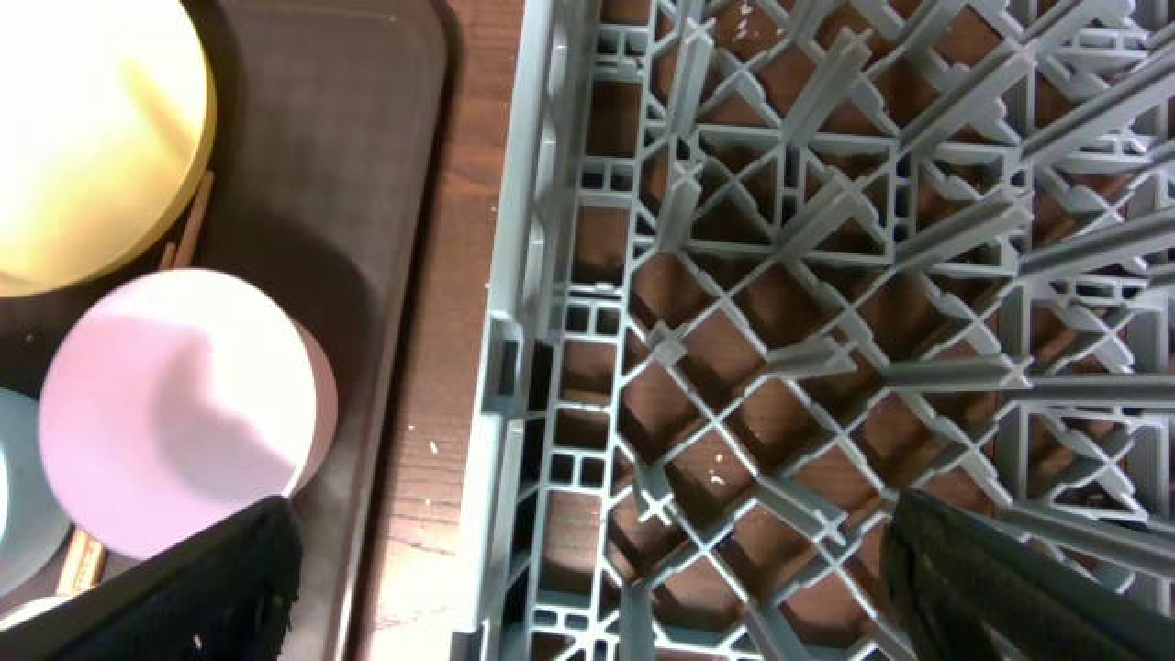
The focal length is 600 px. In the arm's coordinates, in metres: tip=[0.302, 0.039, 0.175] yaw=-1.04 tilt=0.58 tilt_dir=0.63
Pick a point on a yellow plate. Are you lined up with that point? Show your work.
Yellow plate: pixel (92, 129)
Where the gripper would land: (609, 466)
Gap right in the picture ≈ -0.270 m
Gap up in the picture ≈ 0.168 m
Picture right, in the arm's axes = (cos(yaw), sin(yaw)) = (cos(-1.04), sin(-1.04)) = (0.506, -0.862)
Picture up, in the arm's axes = (-sin(yaw), cos(yaw)) = (0.862, 0.506)
Move = gap right * picture right + gap up * picture up = -0.270 * (0.506, -0.862) + 0.168 * (0.862, 0.506) = (0.008, 0.318) m
Target = tip + move = (0.302, 0.039) + (0.008, 0.318) = (0.310, 0.357) m
Length of the move = sqrt(0.008^2 + 0.318^2) = 0.318 m
Lined up (within 0.02 m)? 0.318 >= 0.02, so no
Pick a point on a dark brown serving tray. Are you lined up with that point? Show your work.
Dark brown serving tray: pixel (395, 184)
Where the gripper would land: (609, 466)
Gap right in the picture ≈ -0.107 m
Gap up in the picture ≈ 0.136 m
Picture right, in the arm's axes = (cos(yaw), sin(yaw)) = (cos(-1.04), sin(-1.04)) = (0.506, -0.862)
Picture up, in the arm's axes = (-sin(yaw), cos(yaw)) = (0.862, 0.506)
Move = gap right * picture right + gap up * picture up = -0.107 * (0.506, -0.862) + 0.136 * (0.862, 0.506) = (0.063, 0.161) m
Target = tip + move = (0.302, 0.039) + (0.063, 0.161) = (0.365, 0.200) m
Length of the move = sqrt(0.063^2 + 0.161^2) = 0.173 m
Lined up (within 0.02 m)? 0.173 >= 0.02, so no
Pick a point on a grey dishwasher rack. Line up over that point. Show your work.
Grey dishwasher rack: pixel (772, 331)
Where the gripper would land: (609, 466)
Gap right in the picture ≈ 0.075 m
Gap up in the picture ≈ 0.061 m
Picture right, in the arm's axes = (cos(yaw), sin(yaw)) = (cos(-1.04), sin(-1.04)) = (0.506, -0.862)
Picture up, in the arm's axes = (-sin(yaw), cos(yaw)) = (0.862, 0.506)
Move = gap right * picture right + gap up * picture up = 0.075 * (0.506, -0.862) + 0.061 * (0.862, 0.506) = (0.091, -0.034) m
Target = tip + move = (0.302, 0.039) + (0.091, -0.034) = (0.393, 0.005) m
Length of the move = sqrt(0.091^2 + (-0.034)^2) = 0.097 m
Lined up to begin with (within 0.02 m)? 0.097 >= 0.02, so no
